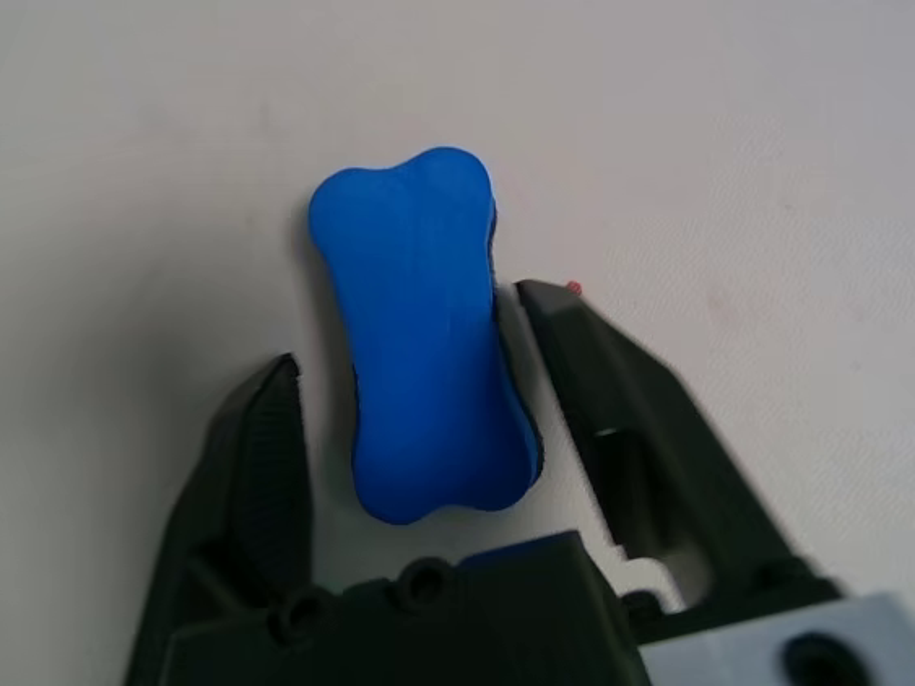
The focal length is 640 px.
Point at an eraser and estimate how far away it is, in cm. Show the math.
Pixel: (418, 355)
Opposite edges: (393, 167), (455, 506)
Apparent size = √((455 − 393)² + (506 − 167)²) = 345 px
True size ≈ 7.4 cm
Depth = focal length × true size / apparent size = 640 × 7.4 / 345 = 13.7 cm
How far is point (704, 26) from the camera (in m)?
0.17
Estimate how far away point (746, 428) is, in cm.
14.9
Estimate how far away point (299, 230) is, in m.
0.16
